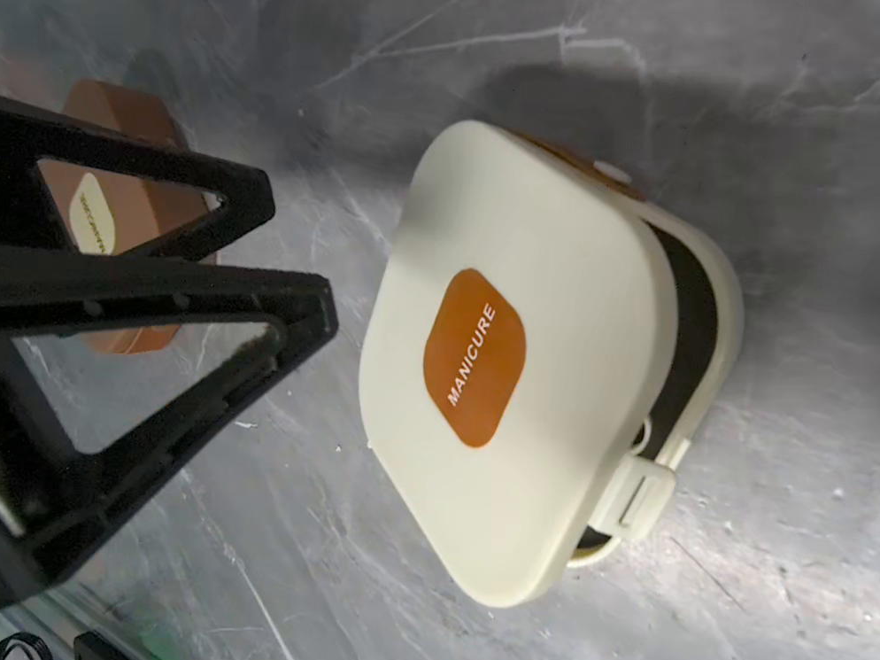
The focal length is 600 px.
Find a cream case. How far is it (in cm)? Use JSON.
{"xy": [525, 369], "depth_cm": 14.3}
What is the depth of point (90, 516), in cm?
12.1
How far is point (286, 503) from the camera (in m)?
0.290
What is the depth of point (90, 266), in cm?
12.2
